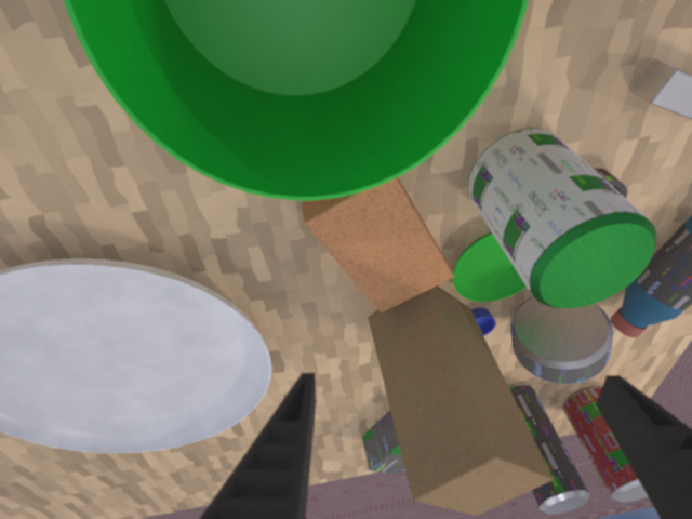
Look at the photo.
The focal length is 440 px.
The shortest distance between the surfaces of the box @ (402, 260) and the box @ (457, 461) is 0.6 cm.
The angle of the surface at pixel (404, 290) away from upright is 90 deg.
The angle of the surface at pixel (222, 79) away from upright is 5 deg.
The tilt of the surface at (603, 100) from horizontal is 0 deg.
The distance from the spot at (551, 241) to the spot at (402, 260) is 12.4 cm.
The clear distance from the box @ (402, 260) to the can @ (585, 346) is 9.9 cm.
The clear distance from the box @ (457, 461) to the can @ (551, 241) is 7.9 cm.
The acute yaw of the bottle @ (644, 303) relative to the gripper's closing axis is 72 deg.
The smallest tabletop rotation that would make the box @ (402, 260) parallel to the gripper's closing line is 61 deg.
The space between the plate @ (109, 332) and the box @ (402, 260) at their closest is 8.9 cm.
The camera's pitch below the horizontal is 48 deg.
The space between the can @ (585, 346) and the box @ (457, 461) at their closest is 2.8 cm.
